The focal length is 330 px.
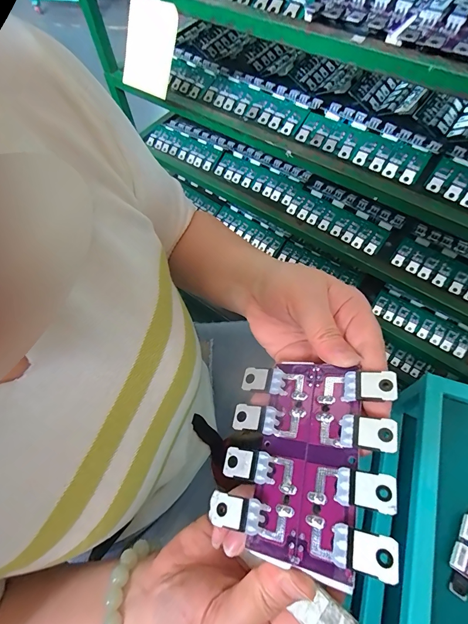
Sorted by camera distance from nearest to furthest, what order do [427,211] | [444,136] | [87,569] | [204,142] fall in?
[87,569] → [427,211] → [444,136] → [204,142]

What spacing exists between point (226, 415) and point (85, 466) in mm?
353

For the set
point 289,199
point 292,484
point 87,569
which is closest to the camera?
point 292,484

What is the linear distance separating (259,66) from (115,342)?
61.1 centimetres

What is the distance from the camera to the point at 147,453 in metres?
0.251

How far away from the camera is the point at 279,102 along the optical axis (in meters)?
0.520

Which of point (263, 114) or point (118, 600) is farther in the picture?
point (263, 114)

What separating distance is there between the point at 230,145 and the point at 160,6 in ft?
0.931

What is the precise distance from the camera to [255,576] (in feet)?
0.548

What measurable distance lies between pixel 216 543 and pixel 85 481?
0.095 m

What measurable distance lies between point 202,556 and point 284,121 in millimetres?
544

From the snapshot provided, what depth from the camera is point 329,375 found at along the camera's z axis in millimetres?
198

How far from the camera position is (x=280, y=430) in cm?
19.3

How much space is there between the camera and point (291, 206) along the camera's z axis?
2.021 feet

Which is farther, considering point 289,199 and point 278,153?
point 289,199

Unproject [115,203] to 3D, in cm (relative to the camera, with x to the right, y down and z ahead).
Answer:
(-8.3, -7.6, 22.8)

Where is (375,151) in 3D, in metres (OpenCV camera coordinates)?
(0.195, -0.223, 0.457)

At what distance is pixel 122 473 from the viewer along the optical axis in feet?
0.773

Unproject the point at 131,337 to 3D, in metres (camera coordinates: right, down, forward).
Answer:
(-0.074, 0.019, 0.233)

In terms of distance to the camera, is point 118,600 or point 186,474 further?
point 186,474

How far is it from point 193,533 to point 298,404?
114 mm

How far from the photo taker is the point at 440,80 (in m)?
0.313

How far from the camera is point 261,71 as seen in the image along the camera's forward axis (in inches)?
23.23
